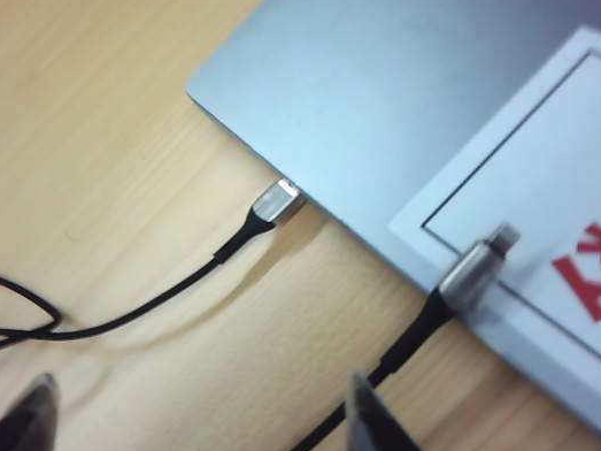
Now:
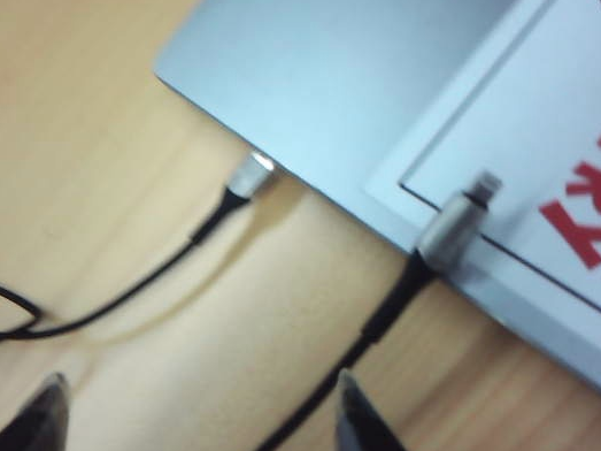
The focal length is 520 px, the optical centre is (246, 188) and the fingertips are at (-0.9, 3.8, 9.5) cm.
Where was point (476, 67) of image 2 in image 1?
[498, 126]
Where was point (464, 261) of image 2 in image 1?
[480, 304]
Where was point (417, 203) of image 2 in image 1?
[438, 245]
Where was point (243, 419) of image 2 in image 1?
[257, 434]
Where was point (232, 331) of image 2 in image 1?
[250, 349]
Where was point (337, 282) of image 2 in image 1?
[354, 311]
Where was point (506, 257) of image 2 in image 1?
[519, 303]
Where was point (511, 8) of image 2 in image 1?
[535, 76]
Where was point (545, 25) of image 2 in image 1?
[566, 94]
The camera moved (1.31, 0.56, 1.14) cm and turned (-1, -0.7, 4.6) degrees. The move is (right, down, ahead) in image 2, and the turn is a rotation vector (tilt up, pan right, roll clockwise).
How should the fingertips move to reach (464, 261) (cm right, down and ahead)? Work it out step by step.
Same point in image 1: (480, 304)
Lens distortion: small
Corrected for the turn = (480, 304) rotated by (1, 0.7, -4.6) degrees = (495, 276)
Disparity in x = 495 − 464 = 31 px
Pixels from centre = 495 − 246 = 249 px
Depth = (focal length × move right − pixels from centre × move ahead) ÷ disparity = (520 × 1.31 − 249 × 1.14) ÷ 31 = (681.2 − 283.86) ÷ 31 = 397.34 ÷ 31 = 12.8 cm
Right of the camera = (x − centre x) × depth ÷ focal length = (464 − 246) × 12.8 ÷ 520 = 5.4 cm
Down from the camera = (y − centre y) × depth ÷ focal length = (261 − 188) × 12.8 ÷ 520 = 1.8 cm
From the fingertips = (right, down, depth) − fingertips = (5.4, 1.8, 12.8) − (-0.9, 3.8, 9.5) = (6.3, -2.0, 3.3) cm
Is that point where the fingertips would close? no
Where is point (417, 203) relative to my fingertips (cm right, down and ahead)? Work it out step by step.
Same point in image 1: (438, 245)
Lens distortion: small
Corrected for the turn = (438, 245) rotated by (1, 0.7, -4.6) degrees = (449, 220)
Disparity in x = 449 − 417 = 32 px
Pixels from centre = 449 − 246 = 203 px
Depth = (focal length × move right − pixels from centre × move ahead) ÷ disparity = (520 × 1.31 − 203 × 1.14) ÷ 32 = (681.2 − 231.42) ÷ 32 = 449.78 ÷ 32 = 14.1 cm
Right of the camera = (x − centre x) × depth ÷ focal length = (417 − 246) × 14.1 ÷ 520 = 4.6 cm
Down from the camera = (y − centre y) × depth ÷ focal length = (203 − 188) × 14.1 ÷ 520 = 0.4 cm
From the fingertips = (right, down, depth) − fingertips = (4.6, 0.4, 14.1) − (-0.9, 3.8, 9.5) = (5.5, -3.4, 4.6) cm
Is that point where the fingertips would close? no
